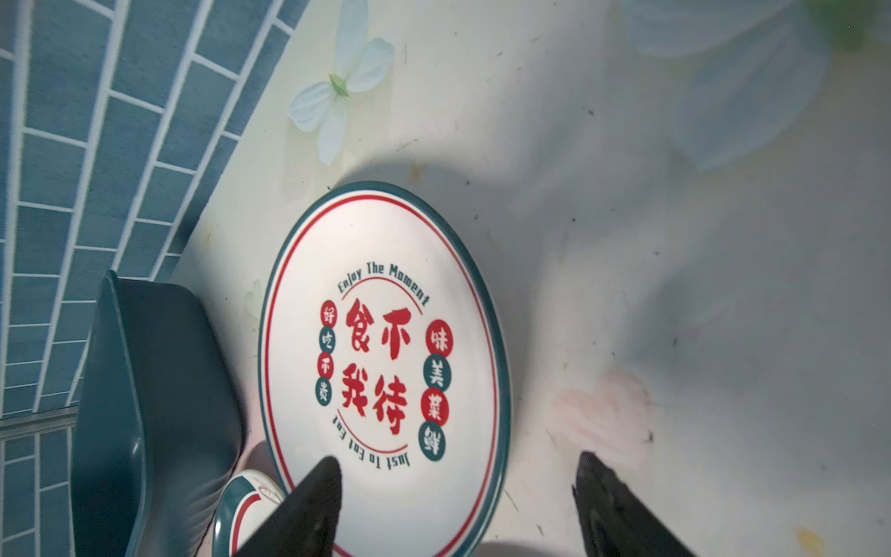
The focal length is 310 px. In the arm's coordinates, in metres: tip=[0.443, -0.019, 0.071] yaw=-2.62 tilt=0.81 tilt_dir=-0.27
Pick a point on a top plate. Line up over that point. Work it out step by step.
Top plate: at (385, 385)
Where the gripper would land: (503, 434)
Offset right in the image ≈ -0.088 m
Offset up in the image ≈ 0.005 m
Image right, in the arm's axes = (cos(yaw), sin(yaw)) = (cos(-2.62), sin(-2.62)) = (-0.867, -0.498)
Image up, in the arm's axes = (-sin(yaw), cos(yaw)) = (0.498, -0.867)
Move = offset right * image right + offset up * image up = -0.088 * (-0.867, -0.498) + 0.005 * (0.498, -0.867) = (0.079, 0.039) m
New position = tip + move = (0.443, -0.019) + (0.079, 0.039) = (0.522, 0.020) m
Distance to move = sqrt(0.079^2 + 0.039^2) = 0.088 m
Lined up before the move (within 0.02 m)? 0.088 >= 0.02, so no
